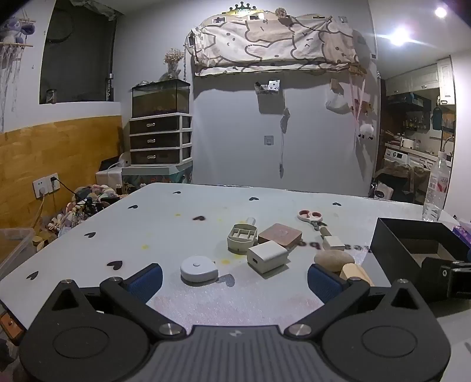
A grasp on the white charger cube at (267, 256) requires a jaw opening of about 4.6 cm.
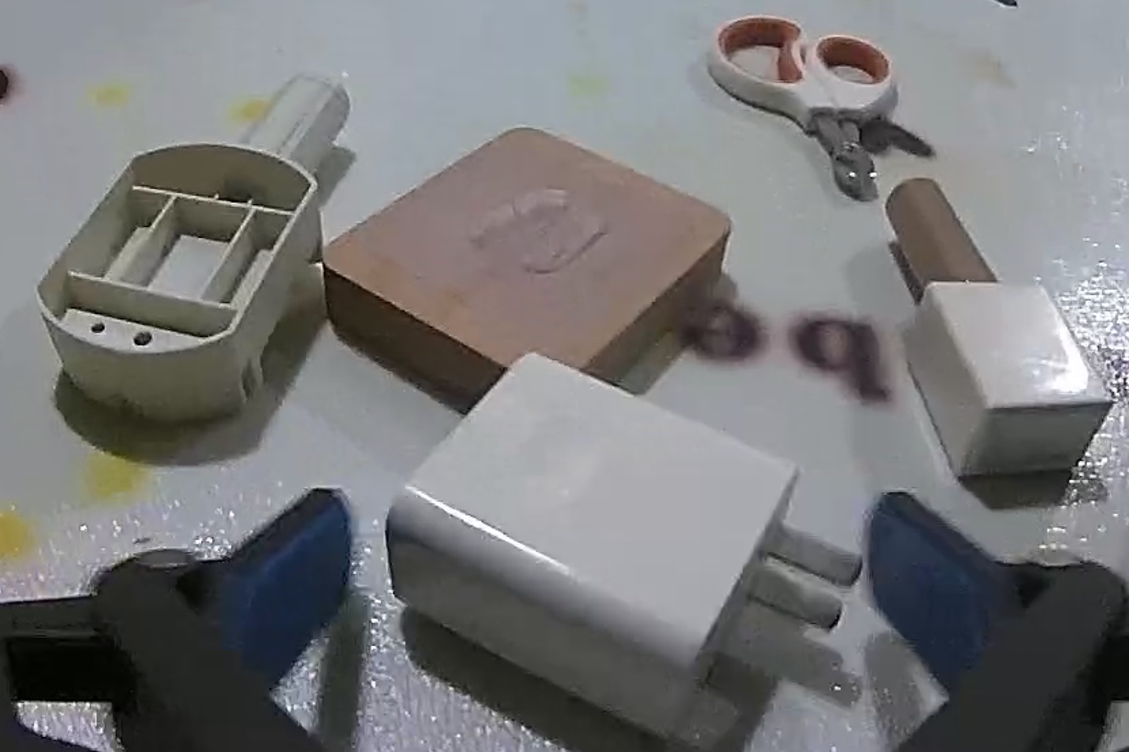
A grasp on the white charger at (593, 535) requires a jaw opening of about 4.7 cm.
